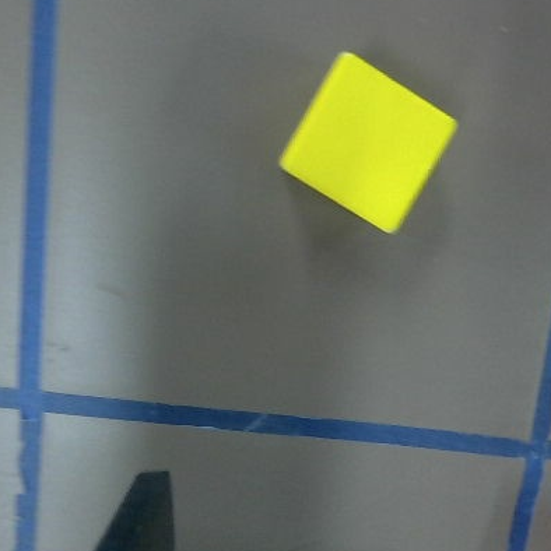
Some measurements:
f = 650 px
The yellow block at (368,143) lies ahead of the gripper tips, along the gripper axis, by 121 millimetres.
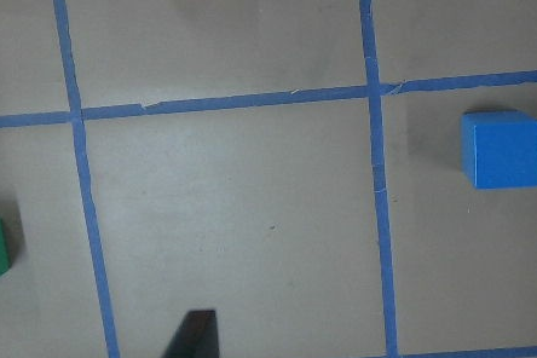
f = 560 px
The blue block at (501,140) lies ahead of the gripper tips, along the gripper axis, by 251 millimetres.
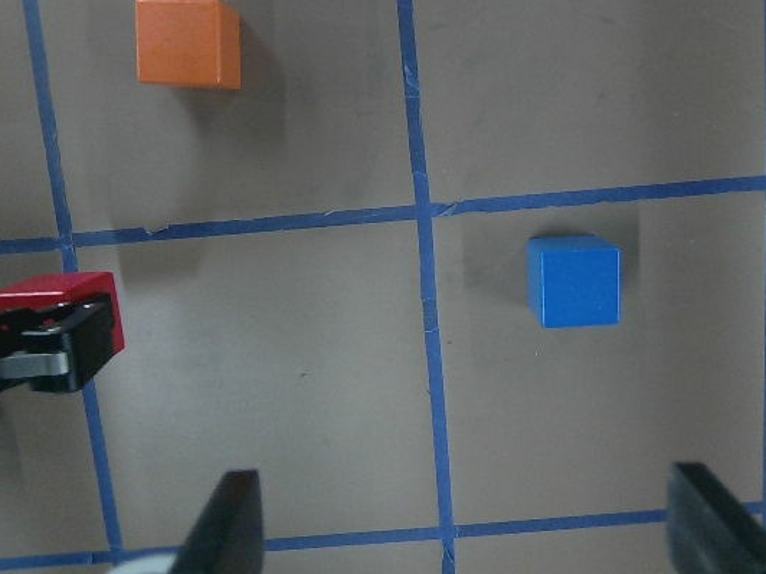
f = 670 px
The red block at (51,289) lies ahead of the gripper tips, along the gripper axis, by 203 millimetres.
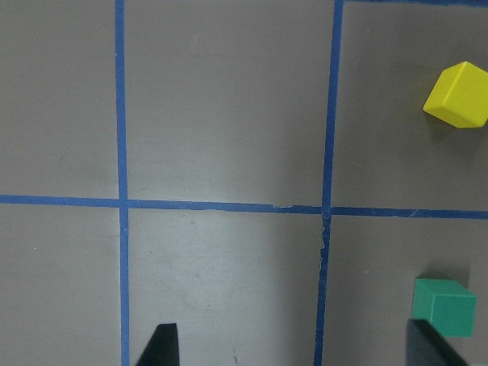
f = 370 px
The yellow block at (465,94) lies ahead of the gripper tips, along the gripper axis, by 238 millimetres.
